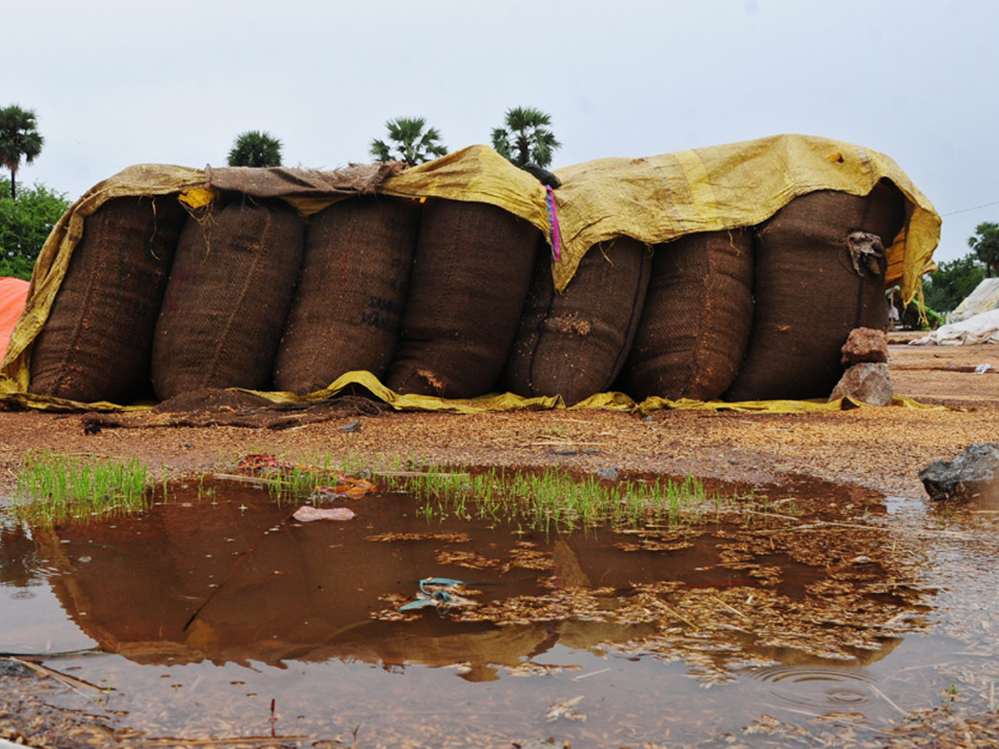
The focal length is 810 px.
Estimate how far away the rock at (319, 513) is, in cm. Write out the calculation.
Endpoints: (292, 514), (355, 514)
Real size: about 23.3 cm
Size in pixels = 355 - 292 = 63 px
Depth = focal length * real size / size in pixels = 810 * 23.3 / 63 = 299.6 cm
